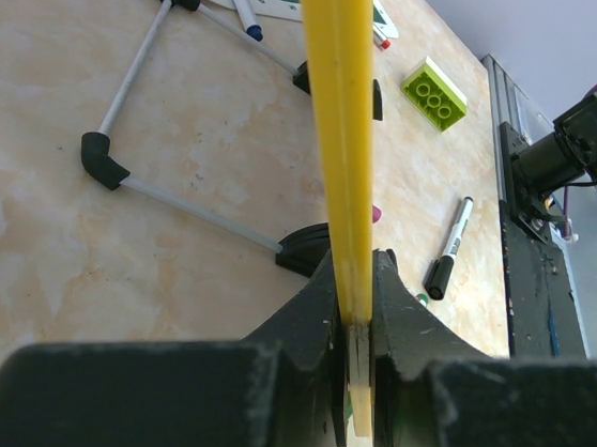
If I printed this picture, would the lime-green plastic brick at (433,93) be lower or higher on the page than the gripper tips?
In the picture, the lime-green plastic brick at (433,93) appears higher than the gripper tips.
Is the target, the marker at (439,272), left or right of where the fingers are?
Right, I think.
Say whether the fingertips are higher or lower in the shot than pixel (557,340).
The fingertips are higher in the shot.
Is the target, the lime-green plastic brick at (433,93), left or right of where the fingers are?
Right, I think.
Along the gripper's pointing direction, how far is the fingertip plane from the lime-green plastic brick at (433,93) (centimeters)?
About 30.4 cm.
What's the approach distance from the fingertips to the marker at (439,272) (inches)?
Roughly 3.7 in ahead of the tips.
